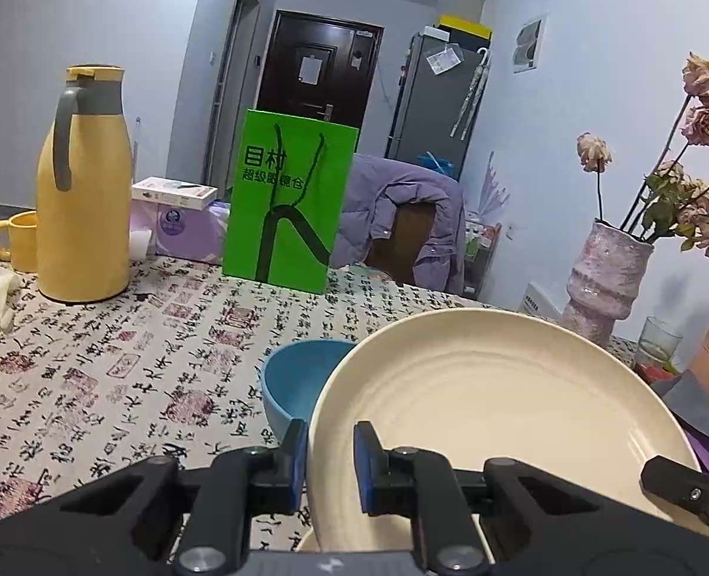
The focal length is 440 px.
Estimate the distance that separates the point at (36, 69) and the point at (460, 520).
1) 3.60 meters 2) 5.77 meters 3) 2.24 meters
1

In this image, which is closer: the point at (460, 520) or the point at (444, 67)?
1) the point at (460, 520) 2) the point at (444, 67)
1

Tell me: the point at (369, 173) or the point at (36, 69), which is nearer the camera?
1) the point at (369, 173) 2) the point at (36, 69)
1

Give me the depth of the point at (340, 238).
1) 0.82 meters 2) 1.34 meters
2

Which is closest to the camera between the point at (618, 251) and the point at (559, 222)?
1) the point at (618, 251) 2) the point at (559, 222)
1

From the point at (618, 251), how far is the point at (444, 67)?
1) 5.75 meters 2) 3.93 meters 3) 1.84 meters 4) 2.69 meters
4

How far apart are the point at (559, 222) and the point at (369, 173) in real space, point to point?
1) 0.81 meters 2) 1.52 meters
1

